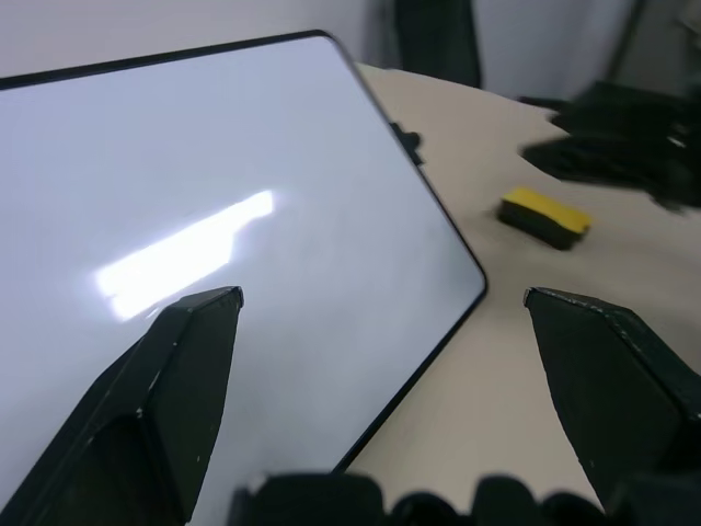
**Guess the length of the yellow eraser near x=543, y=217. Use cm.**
It's 6.8 centimeters long.

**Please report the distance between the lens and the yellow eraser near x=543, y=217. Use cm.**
Somewhere near 34.4 centimeters.

